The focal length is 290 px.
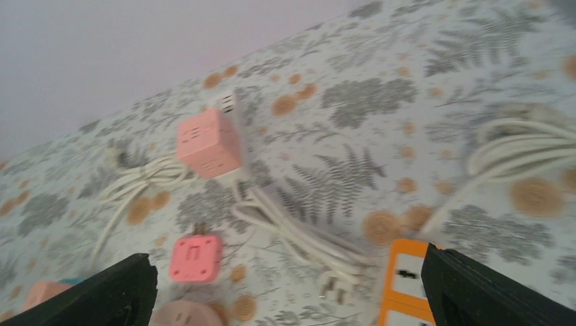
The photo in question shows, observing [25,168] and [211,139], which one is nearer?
[211,139]

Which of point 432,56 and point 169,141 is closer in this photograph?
point 432,56

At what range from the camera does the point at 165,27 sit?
48.7cm

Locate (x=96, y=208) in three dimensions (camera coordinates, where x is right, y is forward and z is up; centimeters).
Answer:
(-32.7, 49.1, -7.3)

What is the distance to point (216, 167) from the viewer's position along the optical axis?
1.215 ft

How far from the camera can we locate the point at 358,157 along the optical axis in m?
0.366

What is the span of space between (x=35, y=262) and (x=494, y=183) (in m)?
0.671

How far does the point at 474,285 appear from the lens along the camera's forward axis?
74 millimetres

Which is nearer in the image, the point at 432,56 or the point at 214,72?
the point at 432,56

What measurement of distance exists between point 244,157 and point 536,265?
0.330 m

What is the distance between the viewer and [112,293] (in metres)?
0.075

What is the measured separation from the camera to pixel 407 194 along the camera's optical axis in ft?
1.057

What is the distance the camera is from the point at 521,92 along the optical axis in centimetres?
33.2

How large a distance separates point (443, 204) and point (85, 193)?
0.571 meters

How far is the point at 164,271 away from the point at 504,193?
40.7 centimetres

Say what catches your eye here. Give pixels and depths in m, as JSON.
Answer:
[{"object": "orange power strip", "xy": [406, 294], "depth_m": 0.249}, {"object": "loose white plug", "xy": [333, 288], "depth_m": 0.282}]

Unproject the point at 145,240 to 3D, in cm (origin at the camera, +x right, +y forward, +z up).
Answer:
(-21.0, 42.1, -10.8)

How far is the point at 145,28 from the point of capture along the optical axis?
0.481 metres
